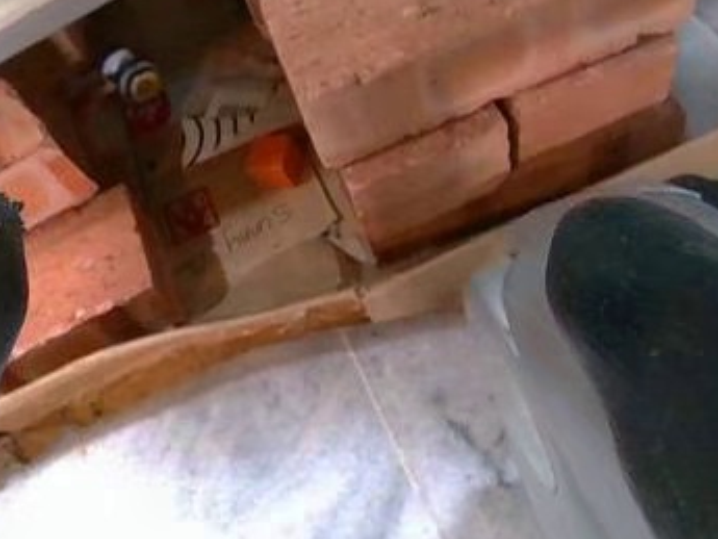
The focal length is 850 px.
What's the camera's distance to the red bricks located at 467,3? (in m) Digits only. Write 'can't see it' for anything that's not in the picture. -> 0.42
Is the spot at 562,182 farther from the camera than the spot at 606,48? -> Yes
